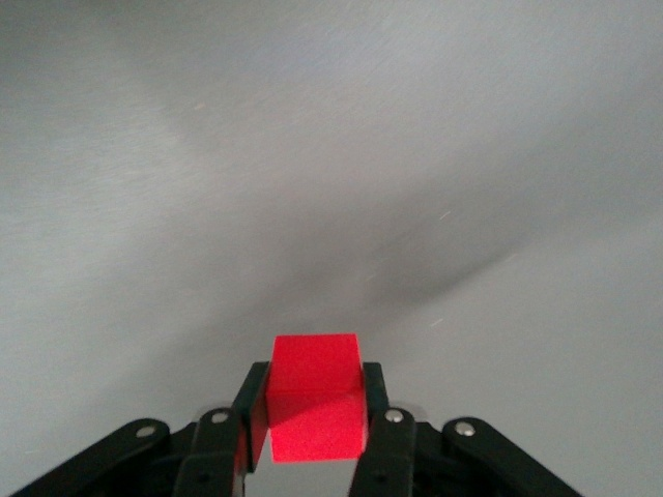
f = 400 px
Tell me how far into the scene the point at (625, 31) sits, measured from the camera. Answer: Approximately 20.1 centimetres
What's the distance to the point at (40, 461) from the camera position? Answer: Approximately 28.1 centimetres
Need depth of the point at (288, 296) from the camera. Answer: Approximately 24.3 centimetres
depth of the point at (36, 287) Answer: Approximately 23.6 centimetres
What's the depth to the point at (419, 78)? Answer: Approximately 20.5 centimetres
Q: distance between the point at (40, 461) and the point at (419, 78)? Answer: Approximately 35.4 centimetres
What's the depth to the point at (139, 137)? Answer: Approximately 20.9 centimetres
